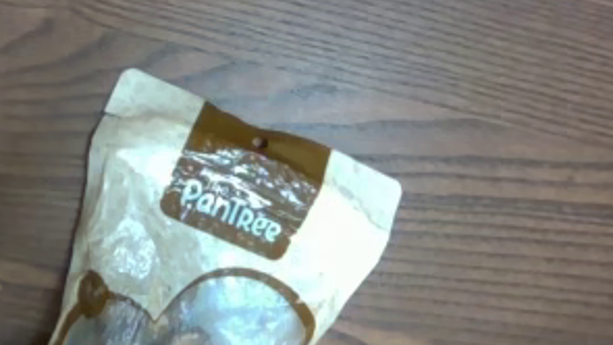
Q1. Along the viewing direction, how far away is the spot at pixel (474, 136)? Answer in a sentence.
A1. The camera is separated from the spot at pixel (474, 136) by 15.2 inches.

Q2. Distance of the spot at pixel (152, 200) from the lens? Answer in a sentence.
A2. From the look of it, the spot at pixel (152, 200) is 12.5 inches from the camera.

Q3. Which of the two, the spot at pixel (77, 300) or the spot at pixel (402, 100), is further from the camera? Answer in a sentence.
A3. Between the spot at pixel (77, 300) and the spot at pixel (402, 100), the one lying at greater depth is the spot at pixel (402, 100).

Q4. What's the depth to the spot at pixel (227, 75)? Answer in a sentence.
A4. The distance between the lens and the spot at pixel (227, 75) is 13.8 inches.

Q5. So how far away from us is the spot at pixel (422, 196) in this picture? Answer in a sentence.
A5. Seen from the camera, the spot at pixel (422, 196) lies at a depth of 14.9 inches.

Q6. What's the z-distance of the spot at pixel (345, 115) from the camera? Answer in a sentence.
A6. Along the camera's viewing axis, the spot at pixel (345, 115) is 14.5 inches out.

